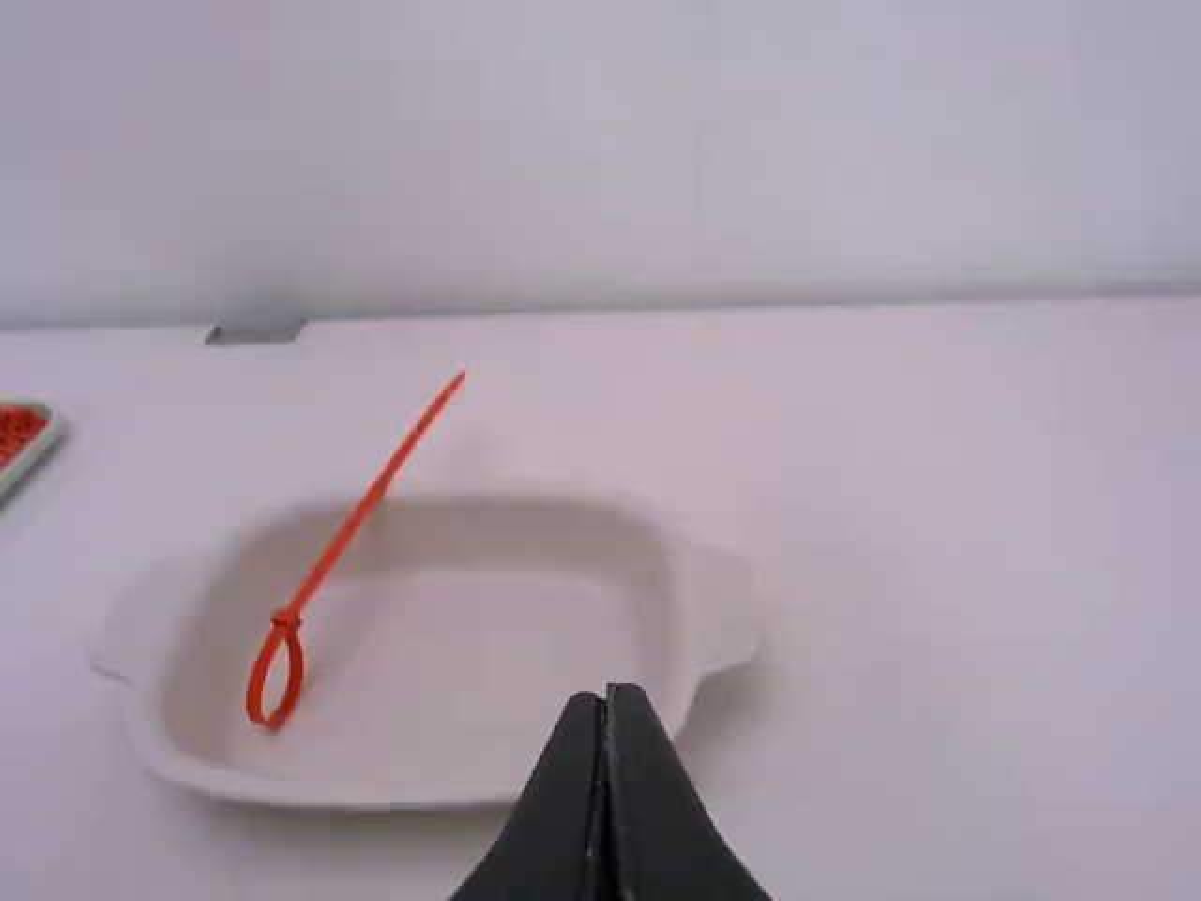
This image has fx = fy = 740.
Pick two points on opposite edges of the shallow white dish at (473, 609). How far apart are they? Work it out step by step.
Actual size ~ 23.2 cm
Opposite edges: (92, 658), (755, 646)
Apparent size = sqrt((755 - 92)**2 + (658 - 646)**2) = 663 px
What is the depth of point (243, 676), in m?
0.292
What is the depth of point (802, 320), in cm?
53.8
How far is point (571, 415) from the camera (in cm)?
44.3
